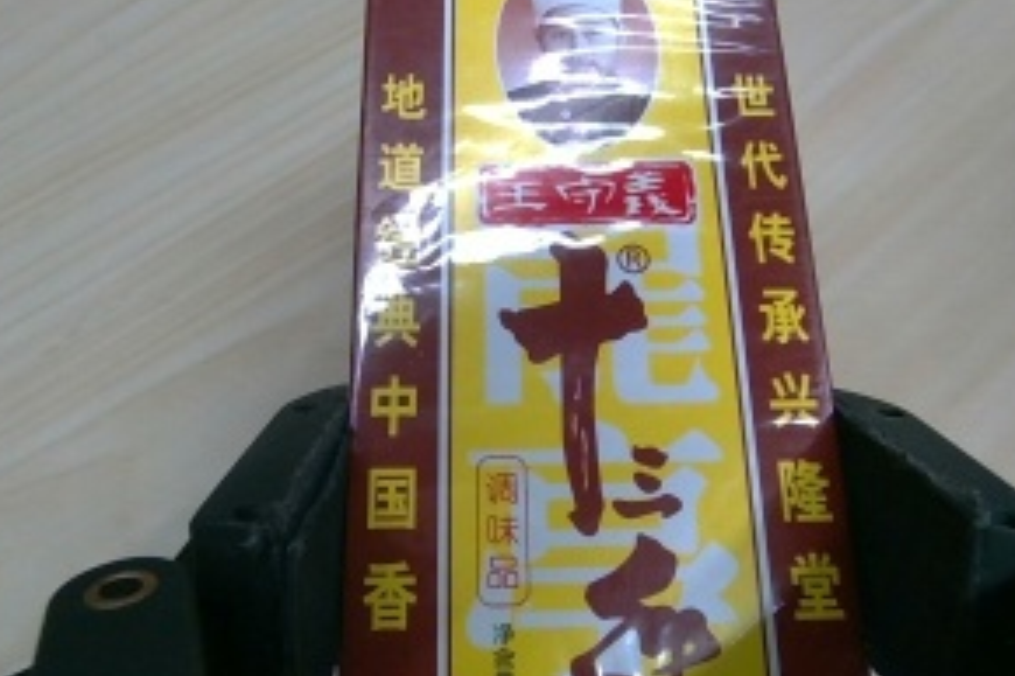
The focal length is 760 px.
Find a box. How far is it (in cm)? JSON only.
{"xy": [600, 635], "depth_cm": 7.7}
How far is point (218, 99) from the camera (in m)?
0.193
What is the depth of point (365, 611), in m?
0.077
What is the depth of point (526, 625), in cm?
7.7
